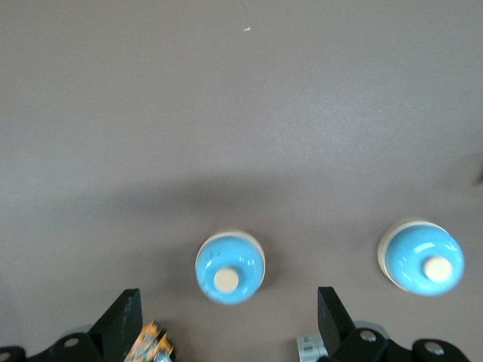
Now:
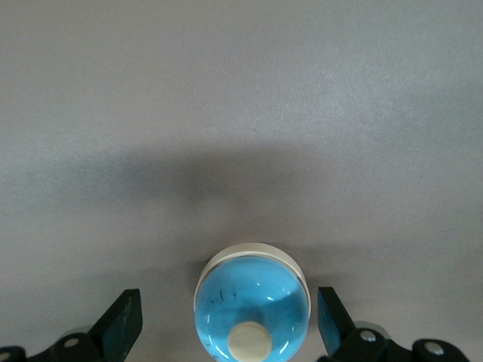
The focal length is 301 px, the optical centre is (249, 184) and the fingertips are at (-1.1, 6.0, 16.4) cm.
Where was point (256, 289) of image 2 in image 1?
[231, 252]
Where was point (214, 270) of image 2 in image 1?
[208, 243]
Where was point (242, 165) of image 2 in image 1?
[231, 184]
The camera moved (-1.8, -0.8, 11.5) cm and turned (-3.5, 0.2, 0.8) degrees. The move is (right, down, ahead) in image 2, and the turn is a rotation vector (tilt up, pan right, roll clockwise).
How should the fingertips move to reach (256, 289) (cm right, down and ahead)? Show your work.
In image 1: (231, 252)
Lens distortion: small
Without the rotation = (231, 252) rotated by (3.5, -0.2, -0.8) degrees = (231, 233)
Shift in y = 233 - 289 = -56 px
Pixels from centre = 233 - 184 = 49 px
Depth = (focal length * move down - pixels from centre * move ahead) / shift = (301 * (-0.8) - 49 * 11.5) / (-56) = (-240.8 - 563.5) / (-56) = -804.3 / (-56) = 14.4 cm
Right of the camera = (x - centre x) * depth / focal length = (256 - 249) * 14.4 / 301 = 0.3 cm
Down from the camera = (y - centre y) * depth / focal length = (289 - 184) * 14.4 / 301 = 5.0 cm
Offset = (right, down, depth) - fingertips = (0.3, 5.0, 14.4) - (-1.1, 6.0, 16.4) = (1.4, -1.0, -2.0) cm
Between the fingers? maybe
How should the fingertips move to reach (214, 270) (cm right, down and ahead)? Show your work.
In image 1: (208, 243)
Lens distortion: small
Without the rotation = (208, 243) rotated by (3.5, -0.2, -0.8) degrees = (208, 225)
Shift in y = 225 - 270 = -45 px
Pixels from centre = 225 - 184 = 41 px
Depth = (focal length * move down - pixels from centre * move ahead) / shift = (301 * (-0.8) - 41 * 11.5) / (-45) = (-240.8 - 471.5) / (-45) = -712.3 / (-45) = 15.8 cm
Right of the camera = (x - centre x) * depth / focal length = (214 - 249) * 15.8 / 301 = -1.8 cm
Down from the camera = (y - centre y) * depth / focal length = (270 - 184) * 15.8 / 301 = 4.5 cm
Offset = (right, down, depth) - fingertips = (-1.8, 4.5, 15.8) - (-1.1, 6.0, 16.4) = (-0.7, -1.5, -0.6) cm
Between the fingers? maybe
